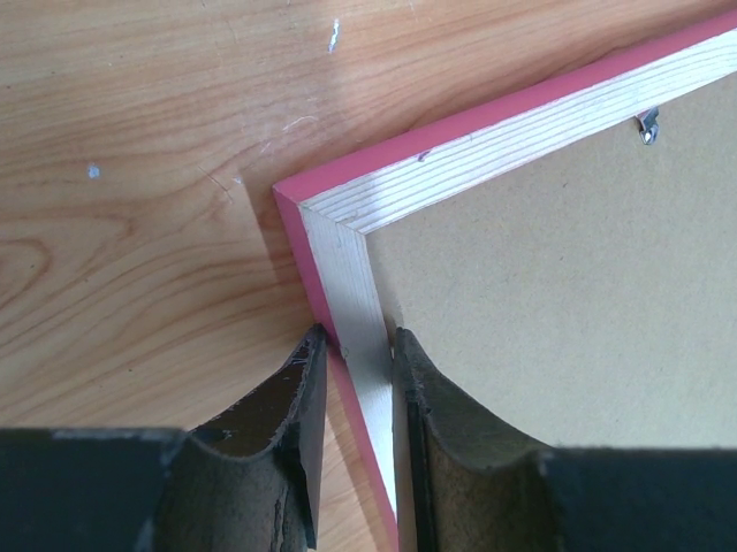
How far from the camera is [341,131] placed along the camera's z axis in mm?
132

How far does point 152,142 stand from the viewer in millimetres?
111

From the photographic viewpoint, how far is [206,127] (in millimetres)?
116

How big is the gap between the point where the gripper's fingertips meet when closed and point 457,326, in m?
0.040

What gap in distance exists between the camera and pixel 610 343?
0.724 ft

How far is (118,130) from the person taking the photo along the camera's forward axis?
0.107 metres

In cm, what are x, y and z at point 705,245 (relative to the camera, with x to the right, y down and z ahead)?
(15.4, -1.4, 22.7)

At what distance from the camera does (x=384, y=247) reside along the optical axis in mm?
144

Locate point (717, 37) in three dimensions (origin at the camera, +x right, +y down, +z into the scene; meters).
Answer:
(0.117, -0.080, 0.167)

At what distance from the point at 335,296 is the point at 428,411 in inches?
2.23

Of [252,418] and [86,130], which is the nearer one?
[252,418]

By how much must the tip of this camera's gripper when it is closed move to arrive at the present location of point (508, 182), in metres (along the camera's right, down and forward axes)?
(0.046, -0.048, 0.007)

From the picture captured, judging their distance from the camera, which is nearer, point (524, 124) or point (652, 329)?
point (524, 124)

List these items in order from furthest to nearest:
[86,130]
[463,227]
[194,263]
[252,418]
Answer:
[463,227] → [194,263] → [86,130] → [252,418]

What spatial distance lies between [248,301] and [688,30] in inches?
6.87

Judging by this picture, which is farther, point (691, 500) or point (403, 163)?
point (403, 163)

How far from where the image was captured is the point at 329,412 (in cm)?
16.6

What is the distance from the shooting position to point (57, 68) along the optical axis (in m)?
0.098

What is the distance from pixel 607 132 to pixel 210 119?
0.130 m

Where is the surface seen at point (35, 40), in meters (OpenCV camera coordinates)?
(-0.065, -0.046, 0.095)

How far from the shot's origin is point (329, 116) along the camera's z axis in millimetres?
129

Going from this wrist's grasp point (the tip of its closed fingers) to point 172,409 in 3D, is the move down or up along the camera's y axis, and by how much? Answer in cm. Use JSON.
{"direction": "down", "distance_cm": 1.9}

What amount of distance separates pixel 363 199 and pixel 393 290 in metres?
0.036

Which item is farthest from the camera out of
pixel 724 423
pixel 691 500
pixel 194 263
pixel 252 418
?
pixel 724 423

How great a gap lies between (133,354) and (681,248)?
221 mm

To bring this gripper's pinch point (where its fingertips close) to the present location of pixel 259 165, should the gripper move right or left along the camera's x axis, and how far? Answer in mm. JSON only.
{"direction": "left", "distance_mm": 25}

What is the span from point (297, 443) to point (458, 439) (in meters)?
0.025
